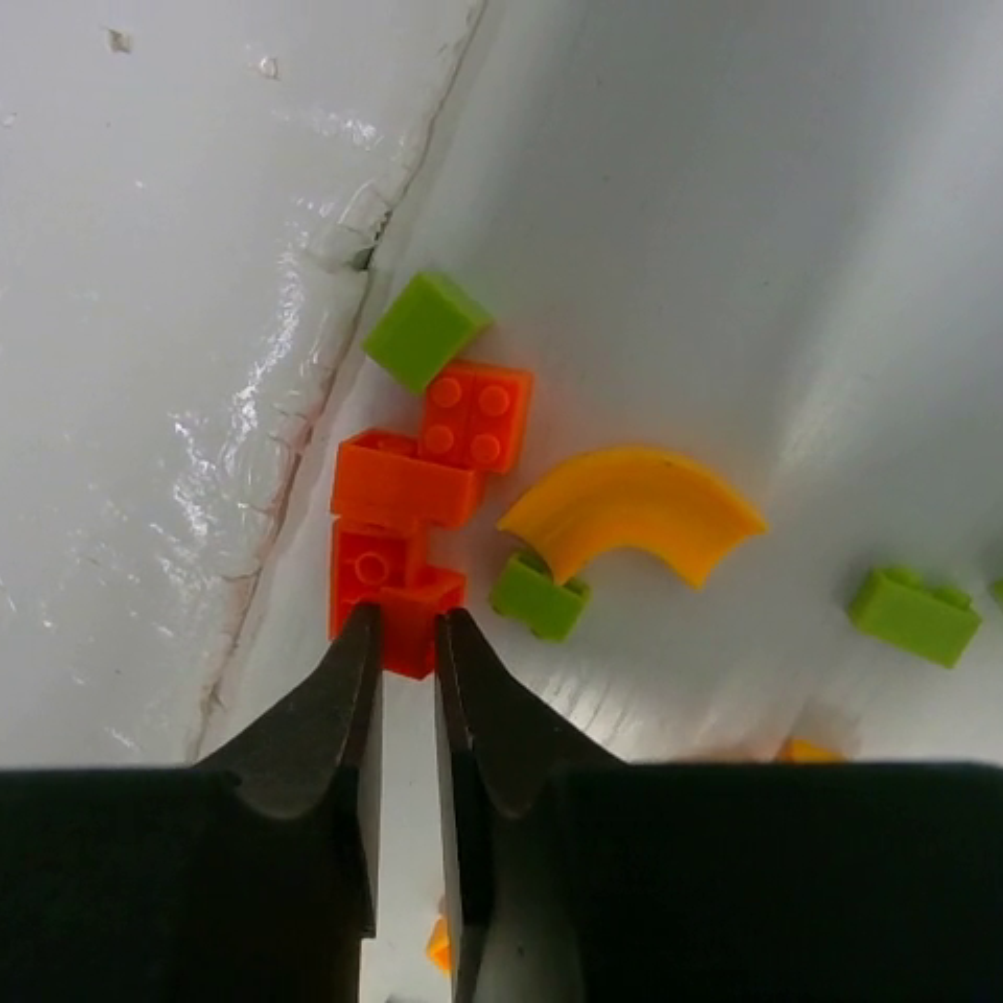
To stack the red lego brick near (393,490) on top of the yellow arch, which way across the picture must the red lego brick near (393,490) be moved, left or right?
Right.
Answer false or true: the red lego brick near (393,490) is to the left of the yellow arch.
True.
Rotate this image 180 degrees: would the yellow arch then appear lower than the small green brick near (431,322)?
No.
